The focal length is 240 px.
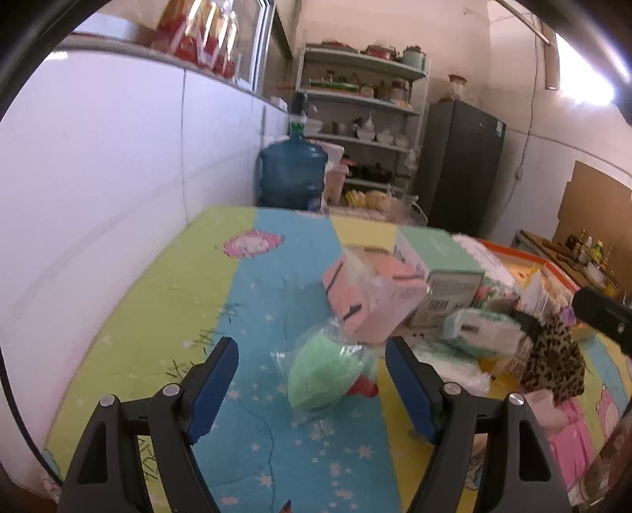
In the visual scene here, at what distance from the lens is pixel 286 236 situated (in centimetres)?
34.3

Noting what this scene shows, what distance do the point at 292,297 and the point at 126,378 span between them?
17.0 cm

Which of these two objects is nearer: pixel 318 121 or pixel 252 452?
pixel 252 452

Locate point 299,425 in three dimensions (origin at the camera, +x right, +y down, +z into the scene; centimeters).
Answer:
(-0.9, 9.5, 13.3)

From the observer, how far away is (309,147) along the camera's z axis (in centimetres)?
84.4

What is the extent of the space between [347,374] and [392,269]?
0.318 ft

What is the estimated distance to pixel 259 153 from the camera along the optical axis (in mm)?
837

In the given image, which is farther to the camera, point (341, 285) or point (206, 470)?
point (341, 285)

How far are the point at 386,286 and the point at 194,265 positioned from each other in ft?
0.706

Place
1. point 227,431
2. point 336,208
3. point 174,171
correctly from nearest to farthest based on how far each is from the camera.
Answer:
point 227,431, point 174,171, point 336,208

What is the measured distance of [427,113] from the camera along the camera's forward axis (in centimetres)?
168.1

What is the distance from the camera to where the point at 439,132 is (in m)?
1.529

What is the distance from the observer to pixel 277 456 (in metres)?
0.114

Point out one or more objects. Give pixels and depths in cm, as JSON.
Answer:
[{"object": "bagged green sponge", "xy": [324, 375], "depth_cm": 13.3}, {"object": "tabletop", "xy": [158, 300], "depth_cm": 20.9}]

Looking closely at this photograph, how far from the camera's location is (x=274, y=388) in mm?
154

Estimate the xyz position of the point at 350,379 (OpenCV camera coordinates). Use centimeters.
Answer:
(2.2, 6.2, 13.6)

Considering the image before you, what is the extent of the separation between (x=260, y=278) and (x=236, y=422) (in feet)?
0.515

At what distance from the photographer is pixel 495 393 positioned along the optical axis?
150 mm
